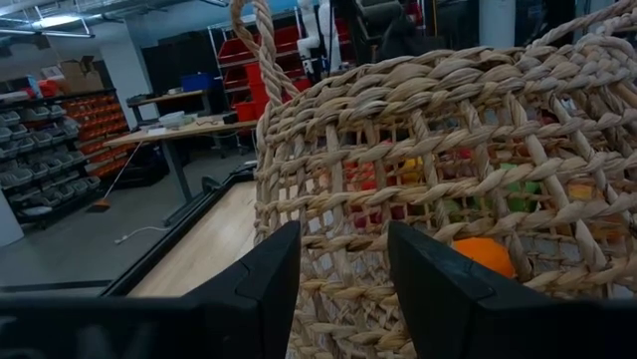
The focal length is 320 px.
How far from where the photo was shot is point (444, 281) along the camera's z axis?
68 millimetres

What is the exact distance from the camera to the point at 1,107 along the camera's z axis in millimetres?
3277

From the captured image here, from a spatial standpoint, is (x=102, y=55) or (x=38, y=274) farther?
(x=102, y=55)

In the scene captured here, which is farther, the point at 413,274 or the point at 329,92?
the point at 329,92

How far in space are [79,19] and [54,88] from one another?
1211 mm

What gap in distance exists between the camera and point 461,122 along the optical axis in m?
0.14

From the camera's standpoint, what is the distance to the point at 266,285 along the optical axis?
6.4 cm

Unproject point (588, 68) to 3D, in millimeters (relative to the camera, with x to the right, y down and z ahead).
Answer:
(121, -51, 144)

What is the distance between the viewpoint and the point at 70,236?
9.646ft

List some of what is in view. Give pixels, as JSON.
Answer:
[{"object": "basket", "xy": [449, 171]}]

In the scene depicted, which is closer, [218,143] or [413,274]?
[413,274]

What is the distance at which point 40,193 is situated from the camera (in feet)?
10.95

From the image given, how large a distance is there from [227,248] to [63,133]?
4289 mm

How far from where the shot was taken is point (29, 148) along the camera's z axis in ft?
10.85

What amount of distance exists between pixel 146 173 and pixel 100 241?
142.0 cm

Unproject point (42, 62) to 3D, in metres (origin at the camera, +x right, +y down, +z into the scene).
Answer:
(-3.562, -1.530, 4.073)

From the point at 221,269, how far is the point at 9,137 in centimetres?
407.3

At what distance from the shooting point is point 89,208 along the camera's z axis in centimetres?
357.2
